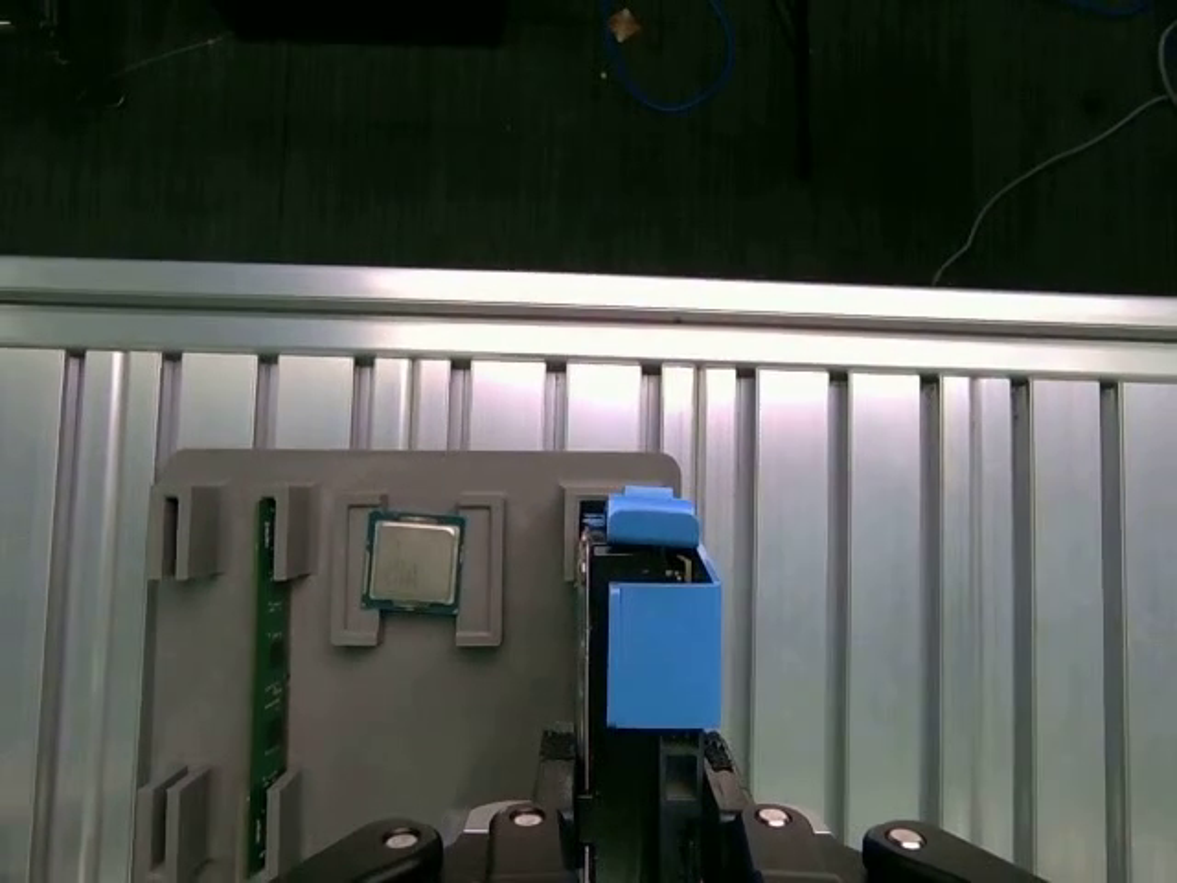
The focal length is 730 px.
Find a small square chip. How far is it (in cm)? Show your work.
Position in the image: (414, 550)
Edges: (409, 611), (417, 514)
Apparent size = √((417 - 409)² + (611 - 514)²) = 97 px
True size ≈ 3.7 cm
Depth = focal length × true size / apparent size = 730 × 3.7 / 97 = 27.8 cm
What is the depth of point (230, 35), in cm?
111.6
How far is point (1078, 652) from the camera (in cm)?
30.2
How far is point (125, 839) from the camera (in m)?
0.28
